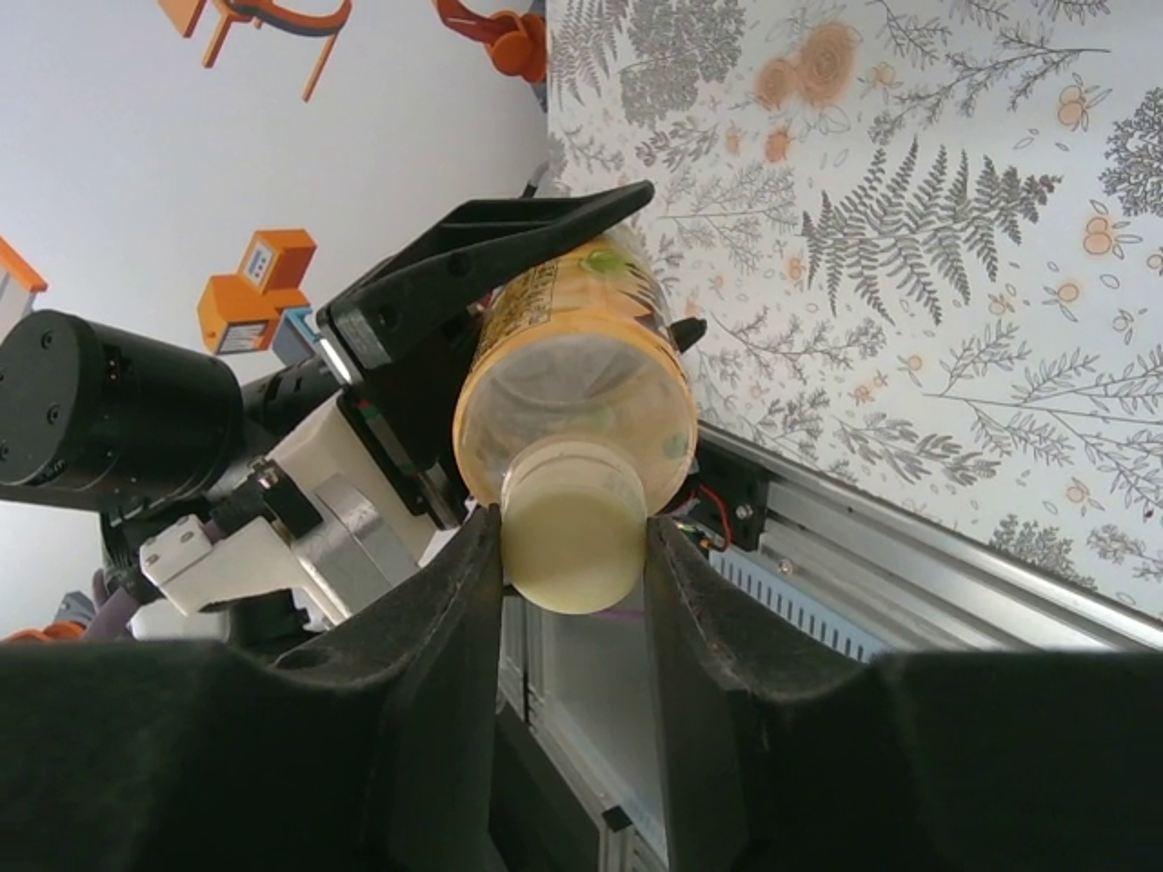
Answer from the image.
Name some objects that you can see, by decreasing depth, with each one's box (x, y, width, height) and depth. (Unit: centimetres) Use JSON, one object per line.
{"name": "orange headphones", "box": [432, 0, 115, 84], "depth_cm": 76.1}
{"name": "orange box", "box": [238, 229, 78, 65], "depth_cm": 70.2}
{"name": "orange box", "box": [198, 274, 111, 80], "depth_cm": 69.8}
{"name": "orange box", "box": [0, 236, 47, 58], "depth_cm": 60.3}

